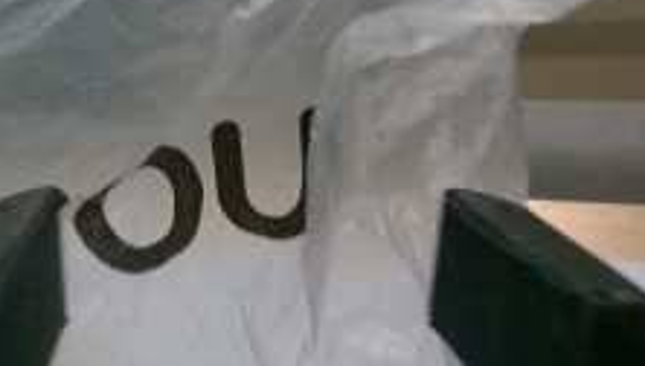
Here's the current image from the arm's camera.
[request] Depth of the spot at pixel column 559, row 68 from the viewer? Tell me briefly.
[reply] It's 1488mm away.
[request] Which is further into the scene, the spot at pixel column 544, row 289 or the spot at pixel column 640, row 161? Tell me briefly.
[reply] The spot at pixel column 640, row 161.
[request] How much is the distance from the spot at pixel column 544, row 289 to the spot at pixel column 640, row 161? Tell me briefly.
[reply] approx 2075mm
[request] The spot at pixel column 579, row 294 and the spot at pixel column 591, row 76: which is further from the camera? Tell me briefly.
[reply] I'd go with the spot at pixel column 591, row 76.
[request] What's the as-the-crow-flies distance from the spot at pixel column 579, row 294 to the spot at pixel column 565, row 358? Tell me briefly.
[reply] They're about 8mm apart.
